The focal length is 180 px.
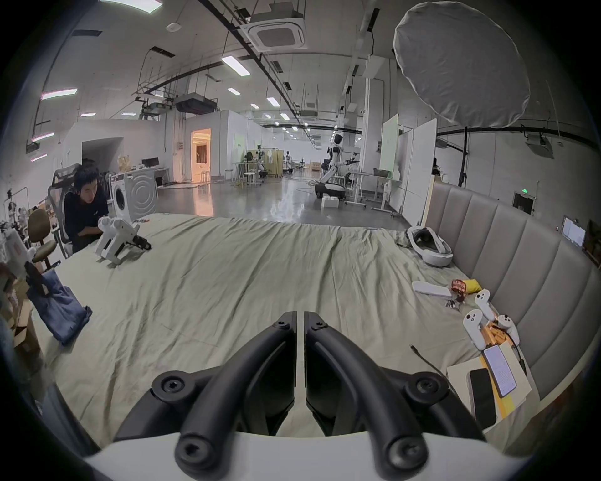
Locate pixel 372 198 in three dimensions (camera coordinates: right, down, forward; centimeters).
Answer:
(193.4, -115.9, 446.8)

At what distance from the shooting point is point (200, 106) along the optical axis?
15.188ft

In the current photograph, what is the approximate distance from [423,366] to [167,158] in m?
8.28

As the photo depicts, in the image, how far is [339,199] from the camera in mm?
3754

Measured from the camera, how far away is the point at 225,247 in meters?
0.67

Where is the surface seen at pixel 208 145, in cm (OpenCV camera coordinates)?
(-376.1, -391.2, 596.6)

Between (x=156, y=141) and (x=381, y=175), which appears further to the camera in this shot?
(x=156, y=141)

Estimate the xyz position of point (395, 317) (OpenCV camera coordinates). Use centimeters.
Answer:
(24.8, 19.7, 39.4)

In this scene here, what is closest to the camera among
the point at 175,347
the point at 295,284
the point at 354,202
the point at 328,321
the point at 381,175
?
the point at 175,347

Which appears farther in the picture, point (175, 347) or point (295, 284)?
point (295, 284)

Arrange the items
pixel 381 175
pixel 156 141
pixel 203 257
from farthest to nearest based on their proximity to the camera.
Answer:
pixel 156 141 → pixel 381 175 → pixel 203 257

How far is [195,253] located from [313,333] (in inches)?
26.29

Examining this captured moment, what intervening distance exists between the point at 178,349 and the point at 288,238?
608 mm

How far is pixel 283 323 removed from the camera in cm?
8.9

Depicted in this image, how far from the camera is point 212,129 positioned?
559.9 centimetres

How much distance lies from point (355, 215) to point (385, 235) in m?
2.25

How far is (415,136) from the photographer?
2.37m

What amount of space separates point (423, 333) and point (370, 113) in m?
6.21

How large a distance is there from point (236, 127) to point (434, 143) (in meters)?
6.89

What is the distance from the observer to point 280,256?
64.3 centimetres

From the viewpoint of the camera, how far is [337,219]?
2.77 metres

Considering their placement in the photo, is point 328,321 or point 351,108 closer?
point 328,321

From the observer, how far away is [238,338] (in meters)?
0.32
